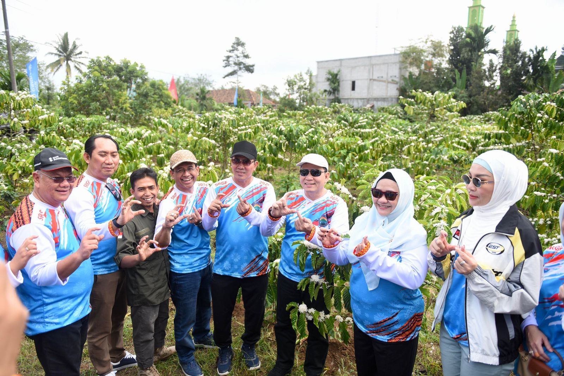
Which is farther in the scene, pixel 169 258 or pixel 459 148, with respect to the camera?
pixel 459 148

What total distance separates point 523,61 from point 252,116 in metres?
27.3

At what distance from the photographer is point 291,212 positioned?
2701mm

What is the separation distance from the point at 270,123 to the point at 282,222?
7351mm

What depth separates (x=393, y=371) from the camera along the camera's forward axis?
2.27 m

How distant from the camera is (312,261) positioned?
2584mm

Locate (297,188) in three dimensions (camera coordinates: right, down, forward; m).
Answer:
(0.24, 0.00, 5.74)

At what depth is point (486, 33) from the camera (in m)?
32.2

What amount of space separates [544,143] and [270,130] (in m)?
4.67

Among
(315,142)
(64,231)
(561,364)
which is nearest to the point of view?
(561,364)

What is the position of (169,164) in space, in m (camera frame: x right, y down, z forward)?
(-1.43, -0.30, 4.69)

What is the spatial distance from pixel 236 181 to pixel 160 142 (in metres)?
2.93

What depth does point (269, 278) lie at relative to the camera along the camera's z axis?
11.6 ft

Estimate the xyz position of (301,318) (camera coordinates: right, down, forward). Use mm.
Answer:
(143, 952, 2695)

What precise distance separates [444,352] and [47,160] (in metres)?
2.65

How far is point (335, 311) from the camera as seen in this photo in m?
3.93

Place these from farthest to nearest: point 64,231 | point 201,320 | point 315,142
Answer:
1. point 315,142
2. point 201,320
3. point 64,231

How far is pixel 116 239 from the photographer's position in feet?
9.23

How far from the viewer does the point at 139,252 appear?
2615 millimetres

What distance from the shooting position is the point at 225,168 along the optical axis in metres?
6.42

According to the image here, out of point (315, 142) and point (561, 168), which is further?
point (315, 142)

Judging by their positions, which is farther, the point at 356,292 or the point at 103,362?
the point at 103,362

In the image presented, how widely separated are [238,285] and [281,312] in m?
0.43
